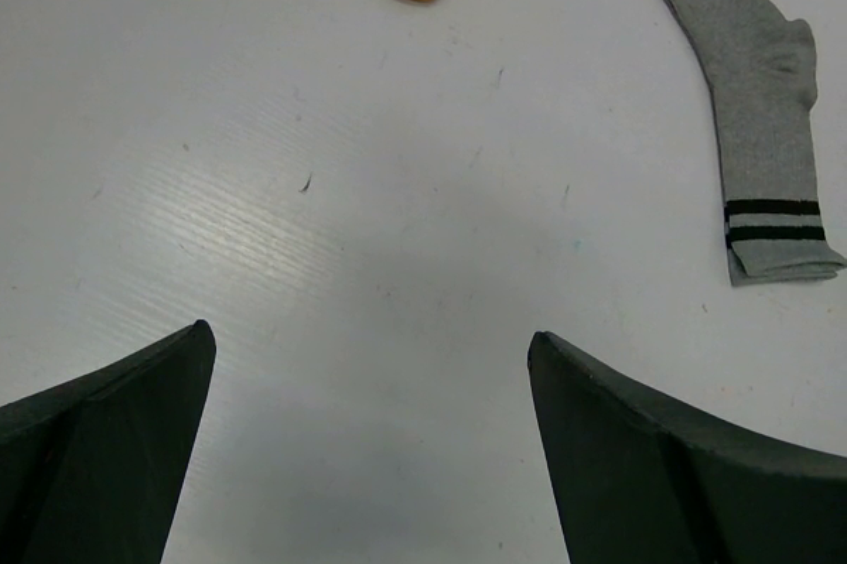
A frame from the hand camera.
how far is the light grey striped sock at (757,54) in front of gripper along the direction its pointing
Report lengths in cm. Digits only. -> 29.3
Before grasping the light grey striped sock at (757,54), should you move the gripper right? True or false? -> true
